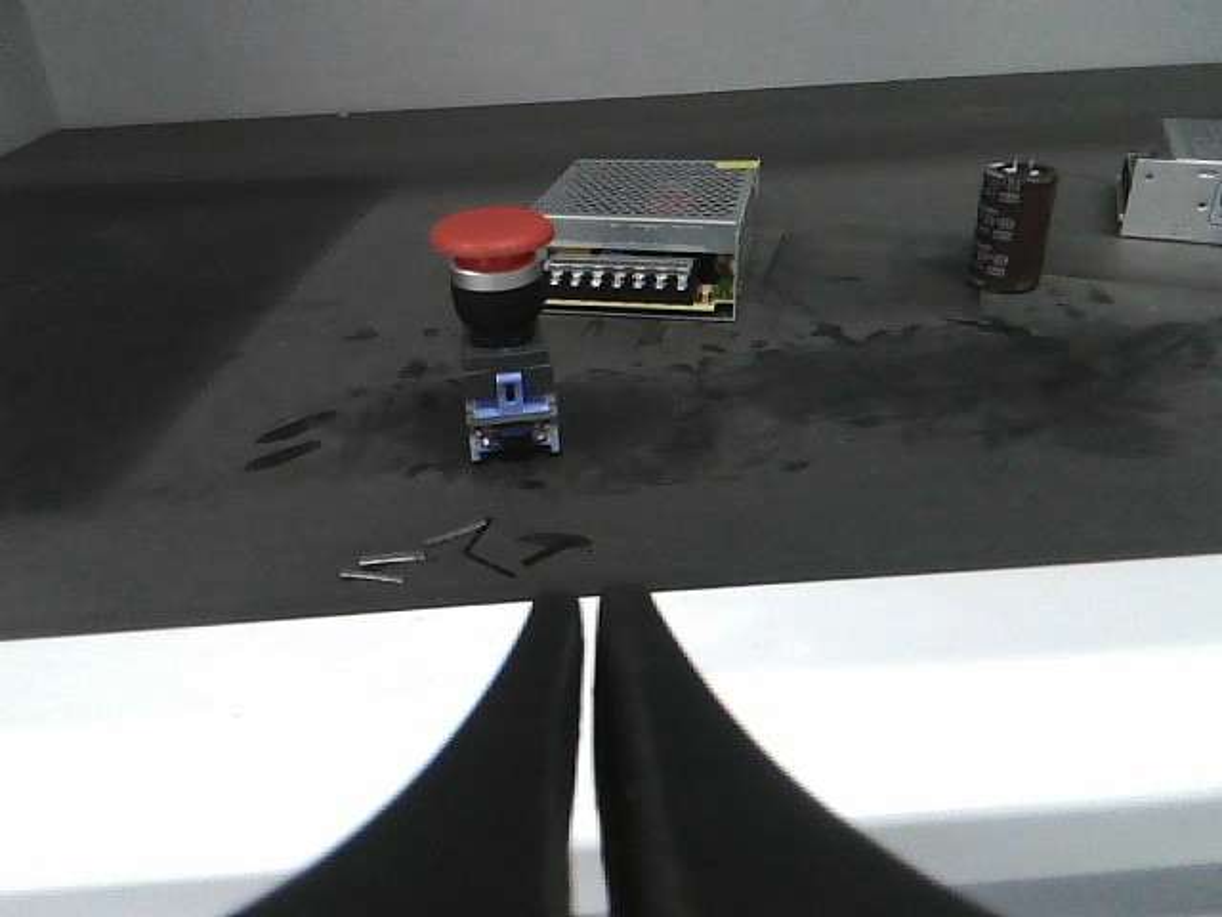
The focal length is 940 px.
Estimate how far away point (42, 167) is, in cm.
75.0
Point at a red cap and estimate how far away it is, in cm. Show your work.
Position in the image: (489, 239)
Edges: (432, 239), (550, 239)
Size in pixels = 550 − 432 = 118 px
Physical size ≈ 3.6 cm
Distance from the camera = focal length × physical size / size in pixels = 940 × 3.6 / 118 = 28.7 cm
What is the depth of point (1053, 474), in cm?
29.5
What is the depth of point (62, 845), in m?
0.177
